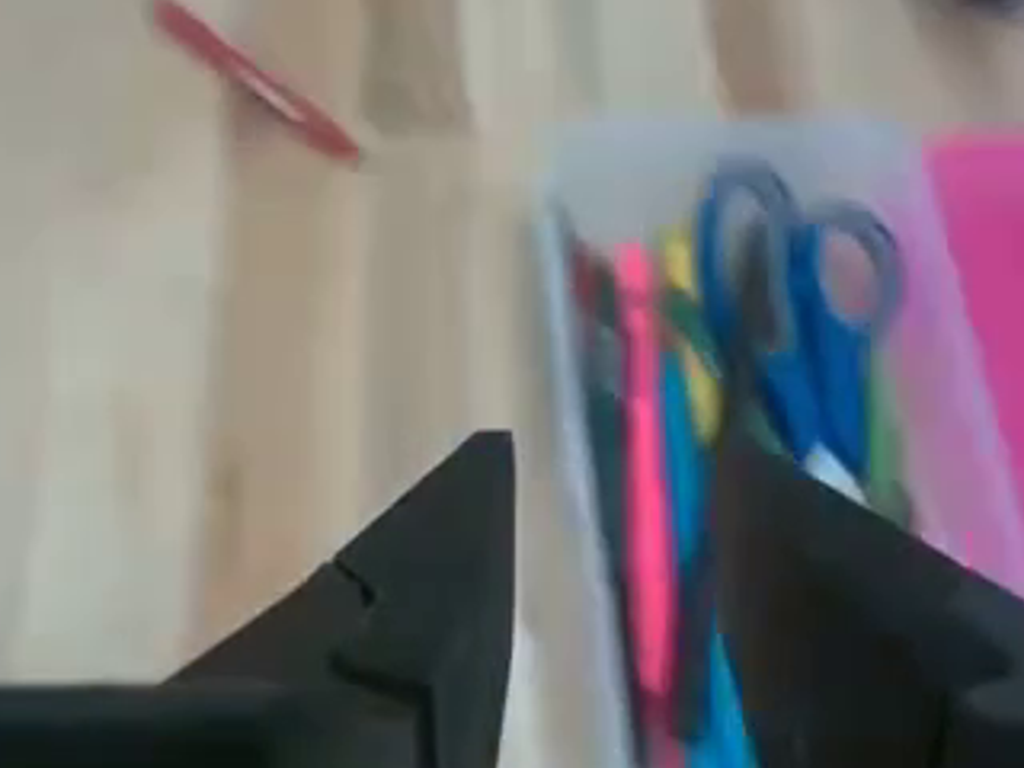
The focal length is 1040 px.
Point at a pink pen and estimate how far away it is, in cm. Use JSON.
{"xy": [651, 532], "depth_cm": 28.8}
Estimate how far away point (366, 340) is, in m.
0.317
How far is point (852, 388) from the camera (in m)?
0.323
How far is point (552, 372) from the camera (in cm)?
32.8
